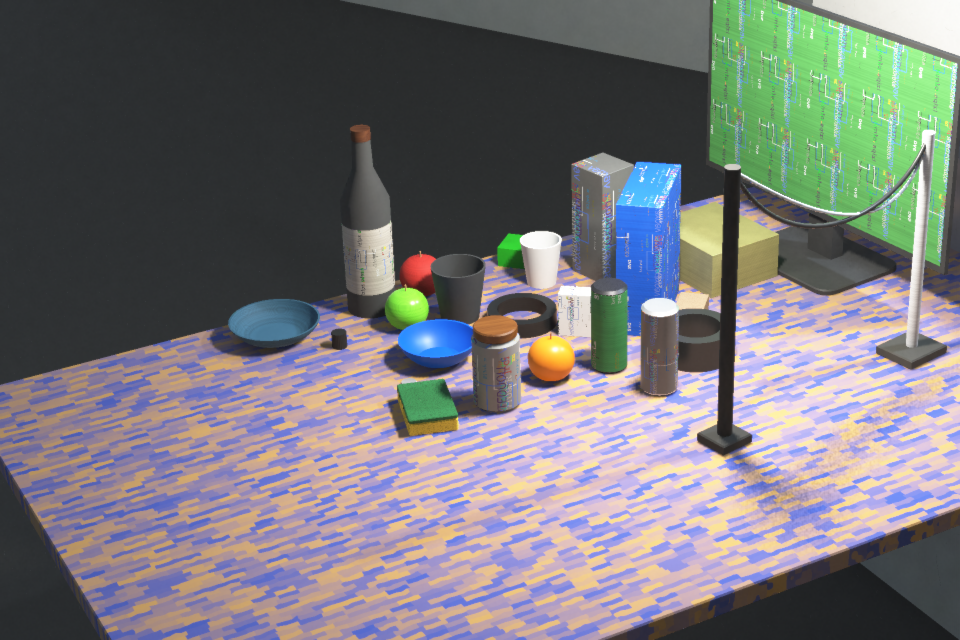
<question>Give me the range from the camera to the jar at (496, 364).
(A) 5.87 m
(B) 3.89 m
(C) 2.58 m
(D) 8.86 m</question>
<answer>C</answer>
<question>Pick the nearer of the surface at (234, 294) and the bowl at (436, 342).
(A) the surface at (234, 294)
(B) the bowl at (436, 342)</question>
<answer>B</answer>
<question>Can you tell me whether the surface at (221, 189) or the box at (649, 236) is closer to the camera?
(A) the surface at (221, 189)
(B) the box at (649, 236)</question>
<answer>B</answer>
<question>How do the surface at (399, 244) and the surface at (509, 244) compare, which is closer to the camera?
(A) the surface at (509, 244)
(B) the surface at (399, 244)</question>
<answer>A</answer>
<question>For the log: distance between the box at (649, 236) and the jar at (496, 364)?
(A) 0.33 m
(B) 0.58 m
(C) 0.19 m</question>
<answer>A</answer>
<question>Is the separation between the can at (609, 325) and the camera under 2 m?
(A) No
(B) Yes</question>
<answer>A</answer>
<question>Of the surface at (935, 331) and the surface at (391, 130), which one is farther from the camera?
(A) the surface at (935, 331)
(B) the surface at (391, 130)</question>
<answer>B</answer>
